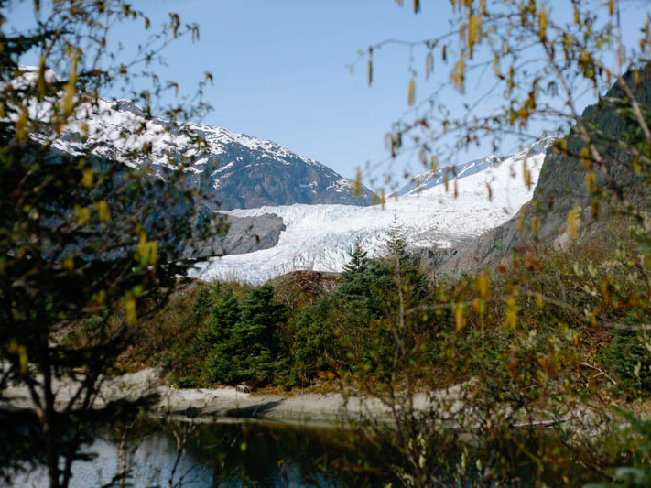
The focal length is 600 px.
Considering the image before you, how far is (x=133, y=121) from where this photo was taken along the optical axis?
569 cm

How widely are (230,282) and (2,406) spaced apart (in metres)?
34.4

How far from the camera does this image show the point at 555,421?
782 cm

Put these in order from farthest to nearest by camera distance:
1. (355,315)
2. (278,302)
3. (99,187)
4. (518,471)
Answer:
(278,302) > (355,315) > (518,471) > (99,187)

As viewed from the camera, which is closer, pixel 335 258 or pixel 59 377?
pixel 59 377

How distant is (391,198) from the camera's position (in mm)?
4053

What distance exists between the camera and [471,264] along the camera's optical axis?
4430 cm

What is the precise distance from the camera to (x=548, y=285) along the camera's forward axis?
19566mm

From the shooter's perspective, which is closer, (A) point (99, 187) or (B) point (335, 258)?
(A) point (99, 187)

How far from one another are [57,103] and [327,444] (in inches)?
539

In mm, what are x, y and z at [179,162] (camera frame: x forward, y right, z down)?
(5981, -1460, -817)

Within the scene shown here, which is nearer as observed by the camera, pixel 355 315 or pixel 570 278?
pixel 570 278

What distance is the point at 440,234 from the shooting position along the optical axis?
5546 centimetres

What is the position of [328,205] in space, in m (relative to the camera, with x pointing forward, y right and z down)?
(60.88, 0.27, -3.91)

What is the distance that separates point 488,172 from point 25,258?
3.22 m

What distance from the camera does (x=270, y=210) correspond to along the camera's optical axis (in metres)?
65.7

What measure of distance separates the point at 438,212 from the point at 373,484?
160 feet

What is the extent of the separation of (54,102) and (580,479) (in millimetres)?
8621

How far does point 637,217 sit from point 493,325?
17997 mm

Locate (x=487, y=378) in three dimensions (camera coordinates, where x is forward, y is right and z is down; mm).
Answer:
(7664, 2068, 1718)

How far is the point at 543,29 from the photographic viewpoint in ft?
11.5

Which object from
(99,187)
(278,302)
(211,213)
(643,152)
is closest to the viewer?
(643,152)

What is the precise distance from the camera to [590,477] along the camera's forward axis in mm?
7532
